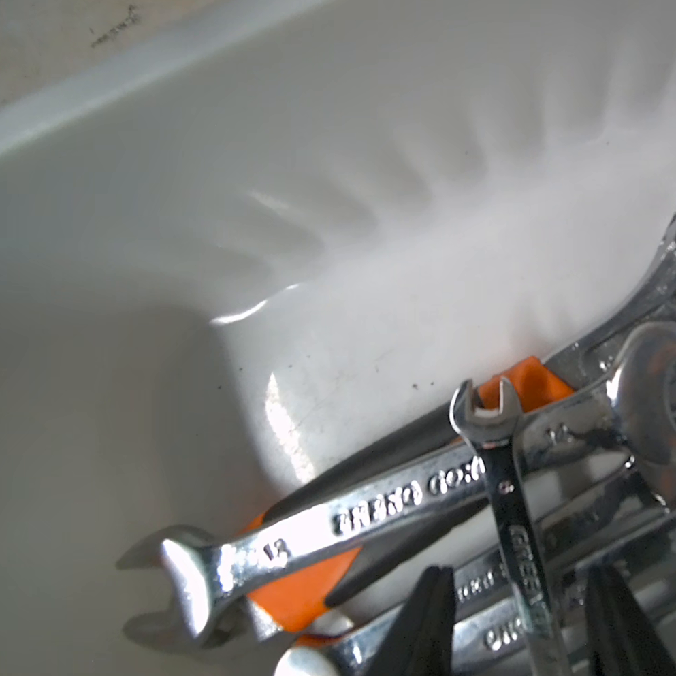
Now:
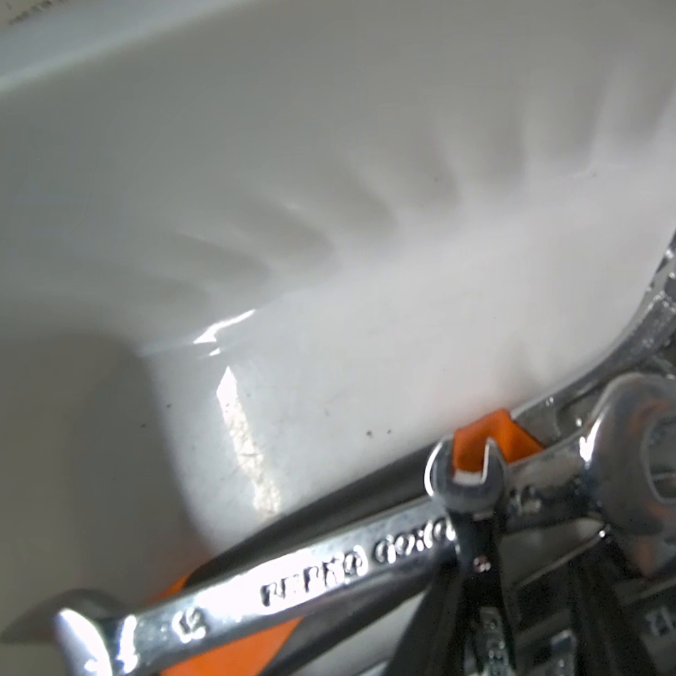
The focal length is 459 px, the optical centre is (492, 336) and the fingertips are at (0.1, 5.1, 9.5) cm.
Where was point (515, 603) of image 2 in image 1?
[548, 528]
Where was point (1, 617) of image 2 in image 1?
[113, 545]
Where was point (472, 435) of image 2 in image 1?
[504, 379]
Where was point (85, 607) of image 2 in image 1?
[184, 538]
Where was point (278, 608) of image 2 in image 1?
[348, 535]
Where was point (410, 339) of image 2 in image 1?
[446, 300]
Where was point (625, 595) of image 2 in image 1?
[650, 520]
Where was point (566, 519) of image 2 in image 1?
[595, 452]
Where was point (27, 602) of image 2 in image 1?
[132, 534]
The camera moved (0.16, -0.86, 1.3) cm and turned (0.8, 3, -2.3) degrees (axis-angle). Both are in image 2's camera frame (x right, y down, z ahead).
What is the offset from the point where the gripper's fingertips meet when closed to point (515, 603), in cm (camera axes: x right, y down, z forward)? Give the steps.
Same point in image 1: (548, 528)
Lens distortion: small
Without the rotation = (548, 528) rotated by (-0.8, -3, 2.3) degrees = (516, 536)
Shift in y = 536 - 603 = -67 px
Pixels from centre = 536 - 336 = 200 px
Depth = (focal length × move down - pixels from centre × move ahead) / shift = (459 × (-0.86) - 200 × 1.3) / (-67) = (-394.74 - 260) / (-67) = -654.74 / (-67) = 9.8 cm
Right of the camera ≈ 0.5 cm
Down from the camera ≈ 5.3 cm
Offset = (right, down, depth) - fingertips = (0.5, 5.3, 9.8) - (0.1, 5.1, 9.5) = (0.4, 0.2, 0.3) cm
If I closed now, would that point be between the fingertips? yes
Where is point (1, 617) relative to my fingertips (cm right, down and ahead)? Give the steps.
Same point in image 1: (113, 545)
Lens distortion: small
Without the rotation = (113, 545) rotated by (-0.8, -3, 2.3) degrees = (59, 546)
Shift in y = 546 - 617 = -71 px
Pixels from centre = 546 - 336 = 210 px
Depth = (focal length × move down - pixels from centre × move ahead) / shift = (459 × (-0.86) - 210 × 1.3) / (-71) = (-394.74 - 273) / (-71) = -667.74 / (-71) = 9.4 cm
Right of the camera ≈ -10.1 cm
Down from the camera ≈ 5.4 cm
Offset = (right, down, depth) - fingertips = (-10.1, 5.4, 9.4) - (0.1, 5.1, 9.5) = (-10.2, 0.3, -0.1) cm
If I closed now, would that point be between the fingertips? no
